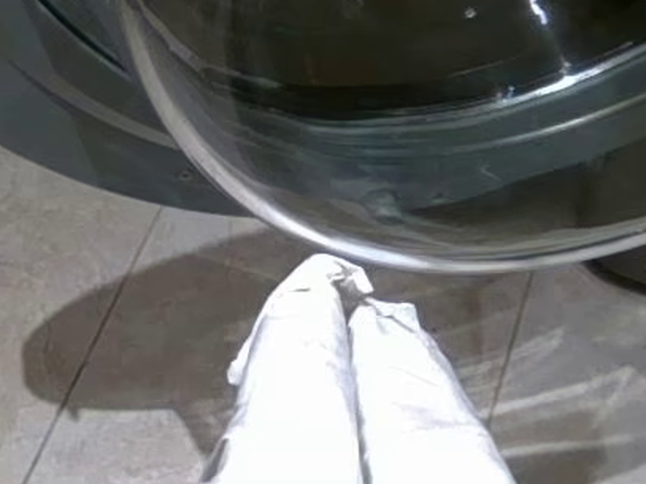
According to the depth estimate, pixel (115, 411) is 84 cm from the camera.
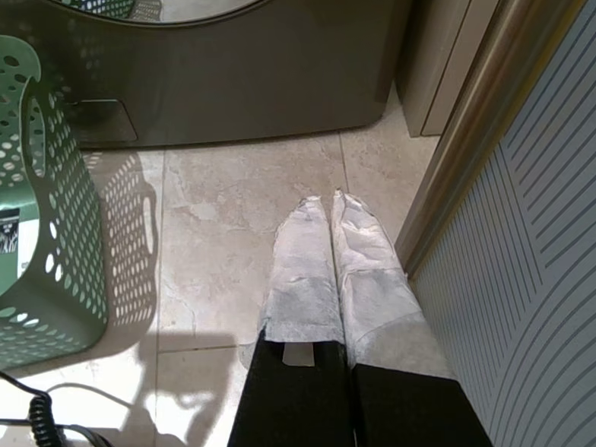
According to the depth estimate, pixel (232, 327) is 77 cm from the camera.
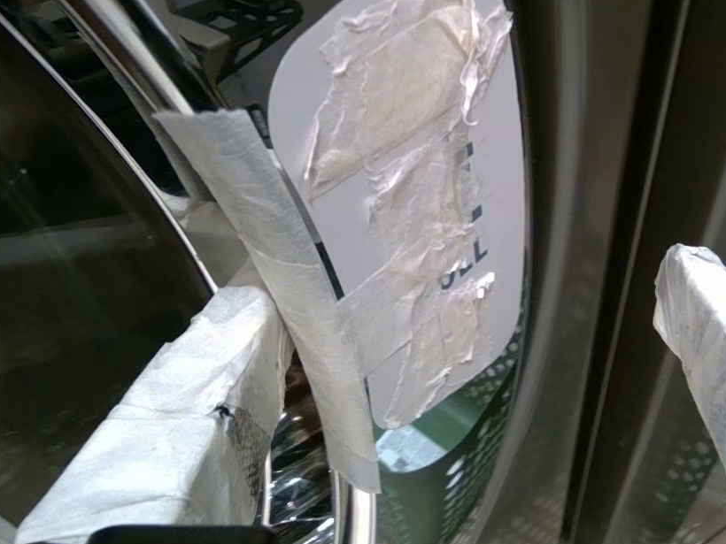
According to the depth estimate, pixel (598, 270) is 24 cm from the camera.
